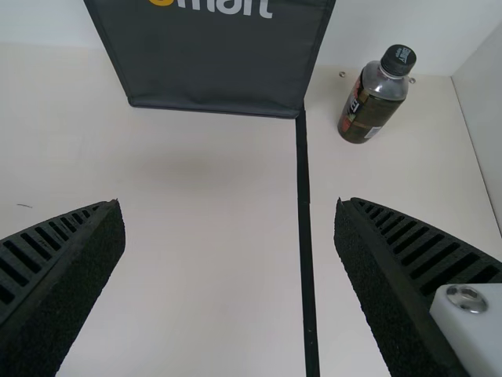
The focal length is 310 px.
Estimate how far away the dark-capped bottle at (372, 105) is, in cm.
46.5
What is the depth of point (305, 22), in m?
0.382
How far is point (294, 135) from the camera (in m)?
0.526
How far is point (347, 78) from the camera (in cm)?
59.4
